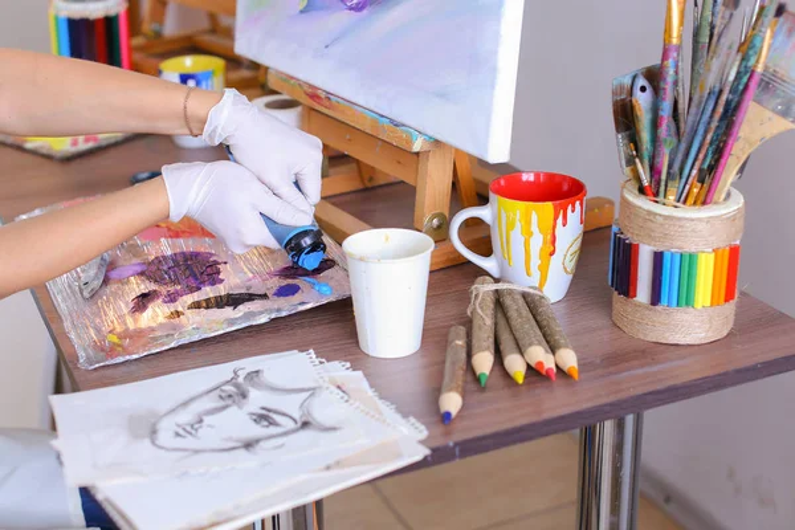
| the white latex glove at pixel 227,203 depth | 129 cm |
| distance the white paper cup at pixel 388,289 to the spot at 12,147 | 73 cm |
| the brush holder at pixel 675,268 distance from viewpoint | 120 cm |
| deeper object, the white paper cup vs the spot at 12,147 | The spot at 12,147 |
